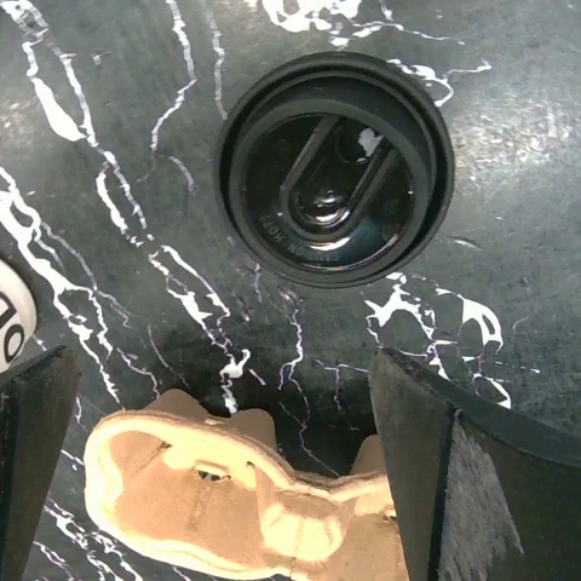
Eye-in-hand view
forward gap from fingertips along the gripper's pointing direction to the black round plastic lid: 0.071 m
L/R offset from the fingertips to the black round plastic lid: 0.039 m to the right
